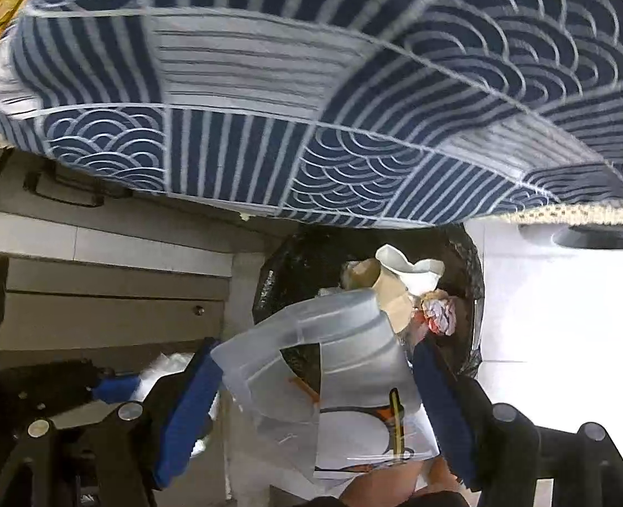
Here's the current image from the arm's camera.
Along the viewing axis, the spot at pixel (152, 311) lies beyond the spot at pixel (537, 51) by 767 mm.
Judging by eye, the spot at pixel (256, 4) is 78 mm from the camera.
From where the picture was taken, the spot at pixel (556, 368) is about 629 mm away.
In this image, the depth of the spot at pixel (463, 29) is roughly 77 mm.
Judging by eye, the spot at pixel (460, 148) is 179 mm from the camera.
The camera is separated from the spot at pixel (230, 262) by 1104 mm.
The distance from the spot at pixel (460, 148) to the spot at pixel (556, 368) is 753 mm.
